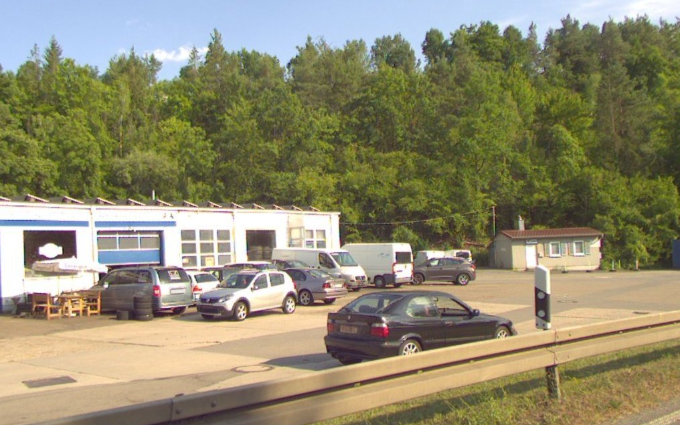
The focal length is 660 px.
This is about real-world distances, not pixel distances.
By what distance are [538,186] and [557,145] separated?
12030 mm

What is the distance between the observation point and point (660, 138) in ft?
271

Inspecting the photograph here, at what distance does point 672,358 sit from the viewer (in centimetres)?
861

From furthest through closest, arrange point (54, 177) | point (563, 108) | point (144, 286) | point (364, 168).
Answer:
1. point (563, 108)
2. point (364, 168)
3. point (54, 177)
4. point (144, 286)

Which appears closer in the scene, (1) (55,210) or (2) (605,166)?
(1) (55,210)

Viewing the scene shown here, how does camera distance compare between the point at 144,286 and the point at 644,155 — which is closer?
the point at 144,286

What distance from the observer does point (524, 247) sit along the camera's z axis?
63.6 m

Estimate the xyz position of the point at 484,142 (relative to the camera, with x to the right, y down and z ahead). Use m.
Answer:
(14.55, -6.82, 70.92)

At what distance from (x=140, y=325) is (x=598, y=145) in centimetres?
7240

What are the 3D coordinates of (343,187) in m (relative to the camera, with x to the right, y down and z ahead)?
(0.15, -2.76, 77.13)

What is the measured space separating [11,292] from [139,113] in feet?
164

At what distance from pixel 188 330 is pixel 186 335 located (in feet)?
4.53

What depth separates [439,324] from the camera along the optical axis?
1203 cm

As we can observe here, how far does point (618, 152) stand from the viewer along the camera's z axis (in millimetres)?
75932

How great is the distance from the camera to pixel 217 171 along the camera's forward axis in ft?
241

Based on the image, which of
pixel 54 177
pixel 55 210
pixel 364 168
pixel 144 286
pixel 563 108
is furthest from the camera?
pixel 563 108

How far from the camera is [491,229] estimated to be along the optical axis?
75046 millimetres

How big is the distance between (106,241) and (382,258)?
1511 centimetres

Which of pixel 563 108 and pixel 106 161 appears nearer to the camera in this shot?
pixel 106 161

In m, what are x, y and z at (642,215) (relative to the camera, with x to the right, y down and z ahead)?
(29.03, 0.30, 68.77)

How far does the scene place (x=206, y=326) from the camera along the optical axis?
64.8 ft

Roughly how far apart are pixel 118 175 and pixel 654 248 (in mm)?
53901

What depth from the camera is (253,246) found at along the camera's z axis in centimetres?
3703
